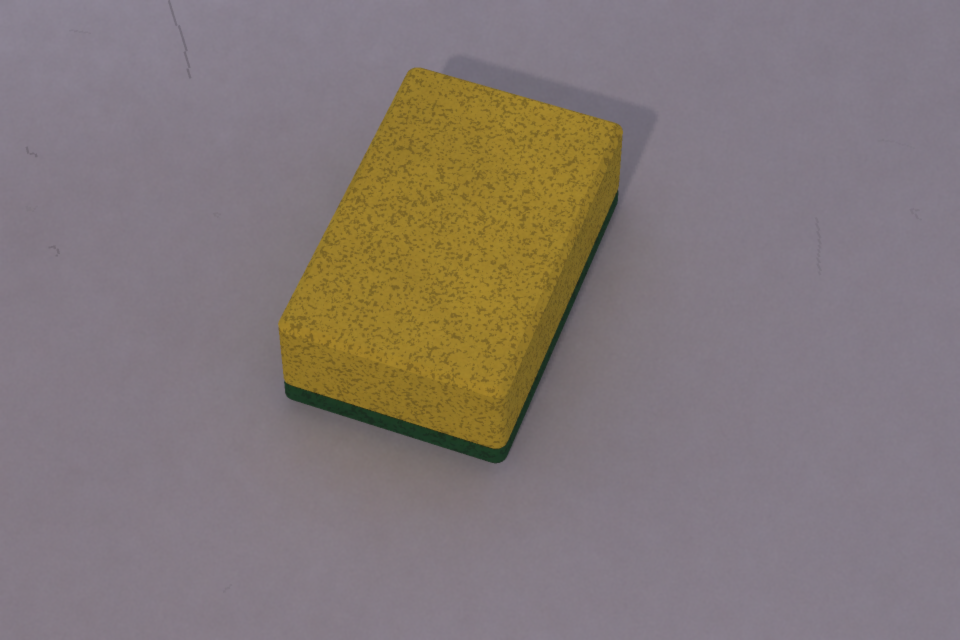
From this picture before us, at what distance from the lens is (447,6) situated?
30.40 inches

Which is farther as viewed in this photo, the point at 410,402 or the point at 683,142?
the point at 683,142

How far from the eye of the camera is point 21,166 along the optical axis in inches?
28.97

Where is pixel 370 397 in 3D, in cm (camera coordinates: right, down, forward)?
(-2.8, 2.0, 67.3)

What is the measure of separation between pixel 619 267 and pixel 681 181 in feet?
0.117

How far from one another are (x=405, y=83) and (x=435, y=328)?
0.273 ft

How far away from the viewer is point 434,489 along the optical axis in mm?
673

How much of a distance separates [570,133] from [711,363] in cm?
7.3

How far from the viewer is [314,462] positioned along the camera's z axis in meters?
0.678

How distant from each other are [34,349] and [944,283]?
0.814ft

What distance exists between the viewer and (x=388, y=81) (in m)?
0.755

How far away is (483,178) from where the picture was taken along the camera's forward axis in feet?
2.267

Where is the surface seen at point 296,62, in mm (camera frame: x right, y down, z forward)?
(-54, -75, 759)

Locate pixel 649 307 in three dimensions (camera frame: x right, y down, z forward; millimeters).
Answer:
(46, -3, 707)

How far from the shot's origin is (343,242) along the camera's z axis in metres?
0.678

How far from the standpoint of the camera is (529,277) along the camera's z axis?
67.2 cm

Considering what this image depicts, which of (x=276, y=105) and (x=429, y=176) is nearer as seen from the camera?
(x=429, y=176)

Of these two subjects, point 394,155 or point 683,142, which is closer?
point 394,155

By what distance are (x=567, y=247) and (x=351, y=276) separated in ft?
0.187

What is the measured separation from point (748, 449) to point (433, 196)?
106mm

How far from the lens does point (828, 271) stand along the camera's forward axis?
2.345 feet
